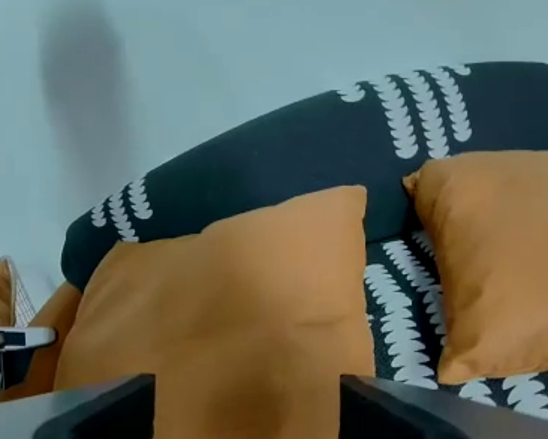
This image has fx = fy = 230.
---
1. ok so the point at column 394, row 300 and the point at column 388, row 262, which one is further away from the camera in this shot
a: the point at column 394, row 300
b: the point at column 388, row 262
b: the point at column 388, row 262
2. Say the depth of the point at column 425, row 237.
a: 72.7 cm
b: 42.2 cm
b: 42.2 cm
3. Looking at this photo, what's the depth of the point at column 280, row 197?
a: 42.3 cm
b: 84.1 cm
a: 42.3 cm
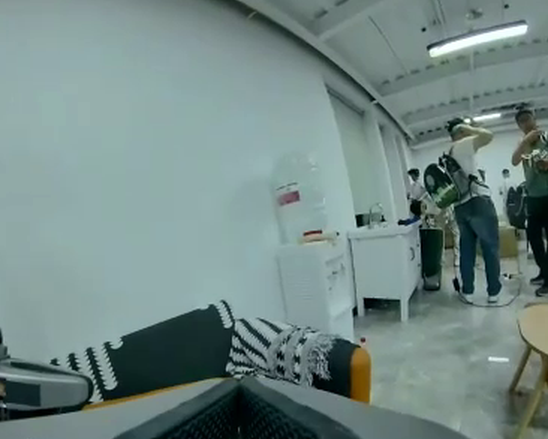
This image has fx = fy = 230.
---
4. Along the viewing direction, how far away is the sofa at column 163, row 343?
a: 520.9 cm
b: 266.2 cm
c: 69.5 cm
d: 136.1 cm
c: 69.5 cm
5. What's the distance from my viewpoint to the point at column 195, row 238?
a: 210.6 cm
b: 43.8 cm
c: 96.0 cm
c: 96.0 cm
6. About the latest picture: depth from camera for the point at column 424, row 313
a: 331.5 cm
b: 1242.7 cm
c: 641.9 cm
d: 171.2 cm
d: 171.2 cm
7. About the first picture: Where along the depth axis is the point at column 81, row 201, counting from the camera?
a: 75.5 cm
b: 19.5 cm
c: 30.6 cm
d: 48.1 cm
d: 48.1 cm
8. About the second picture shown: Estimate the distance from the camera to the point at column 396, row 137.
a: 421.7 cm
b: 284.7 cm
a: 421.7 cm
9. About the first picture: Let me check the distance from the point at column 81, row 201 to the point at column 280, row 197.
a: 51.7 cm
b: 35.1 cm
a: 51.7 cm
